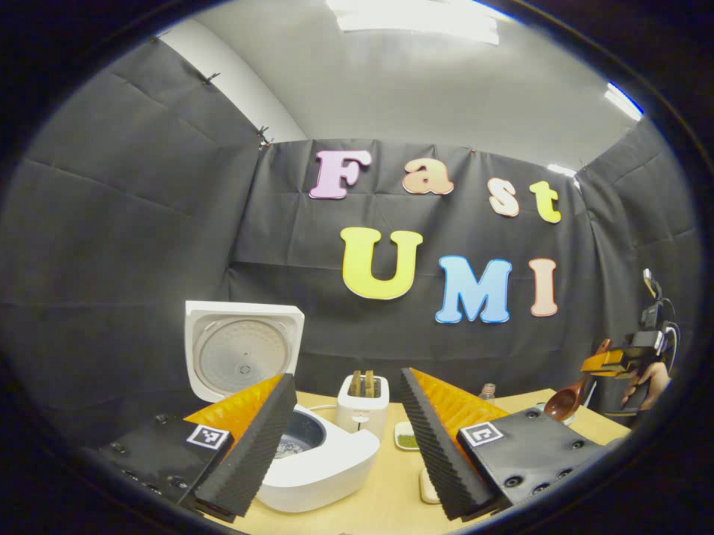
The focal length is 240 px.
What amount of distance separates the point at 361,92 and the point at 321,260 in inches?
92.92

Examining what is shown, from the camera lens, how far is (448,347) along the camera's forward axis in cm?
88.5

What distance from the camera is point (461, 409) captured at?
89 millimetres

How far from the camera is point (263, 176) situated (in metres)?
1.16

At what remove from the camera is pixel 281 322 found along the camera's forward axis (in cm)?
46.5

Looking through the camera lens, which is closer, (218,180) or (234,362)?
(234,362)

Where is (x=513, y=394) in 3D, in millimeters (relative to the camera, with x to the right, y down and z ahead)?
(743, 665, 779)

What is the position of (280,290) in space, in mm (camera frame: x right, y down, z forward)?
(-335, 112, 992)

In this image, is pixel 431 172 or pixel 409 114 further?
pixel 409 114

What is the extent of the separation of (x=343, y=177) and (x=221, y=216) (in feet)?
2.12

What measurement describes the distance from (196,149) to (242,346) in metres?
0.95

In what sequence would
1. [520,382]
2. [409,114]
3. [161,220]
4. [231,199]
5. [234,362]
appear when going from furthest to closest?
[409,114] > [231,199] > [520,382] > [161,220] > [234,362]

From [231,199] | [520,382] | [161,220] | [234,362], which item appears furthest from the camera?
[231,199]

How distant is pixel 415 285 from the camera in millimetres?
956

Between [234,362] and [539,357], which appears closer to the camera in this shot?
[234,362]

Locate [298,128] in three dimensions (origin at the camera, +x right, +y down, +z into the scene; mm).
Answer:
(-785, -2204, 2699)

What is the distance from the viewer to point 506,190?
1007mm

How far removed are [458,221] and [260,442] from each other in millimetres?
1105

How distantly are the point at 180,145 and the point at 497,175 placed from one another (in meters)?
1.52

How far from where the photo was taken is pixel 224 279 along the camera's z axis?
0.99 metres

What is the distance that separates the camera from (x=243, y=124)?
1011 millimetres

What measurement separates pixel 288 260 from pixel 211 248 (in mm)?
363

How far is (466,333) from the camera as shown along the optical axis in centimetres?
88.9
